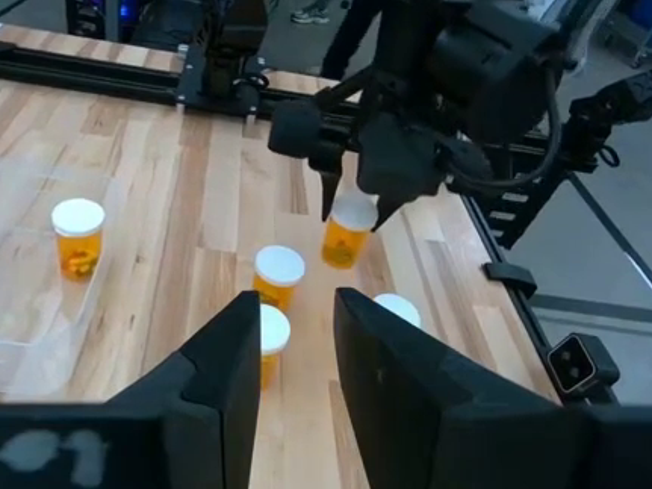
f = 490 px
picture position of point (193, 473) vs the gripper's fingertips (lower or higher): lower
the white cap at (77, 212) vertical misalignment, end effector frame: 84 millimeters down
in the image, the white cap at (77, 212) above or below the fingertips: above
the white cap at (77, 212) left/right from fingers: 173 millimeters to the left
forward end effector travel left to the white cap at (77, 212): 320 millimeters
